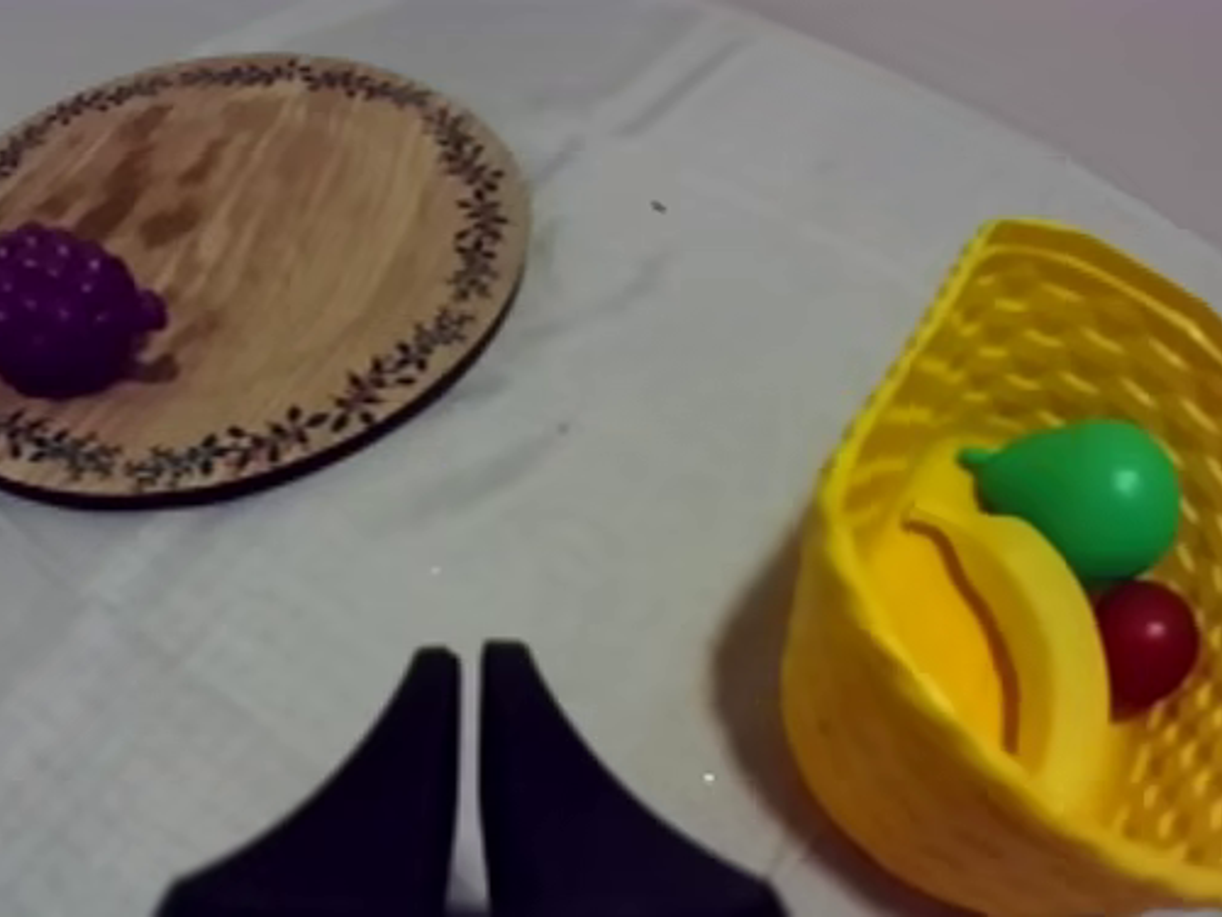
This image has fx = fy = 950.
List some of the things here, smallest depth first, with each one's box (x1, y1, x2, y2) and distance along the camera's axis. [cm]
- red toy ball: [1095, 580, 1200, 715], 26.9 cm
- yellow toy banana: [905, 449, 1110, 810], 28.4 cm
- green toy pear: [959, 419, 1181, 585], 28.4 cm

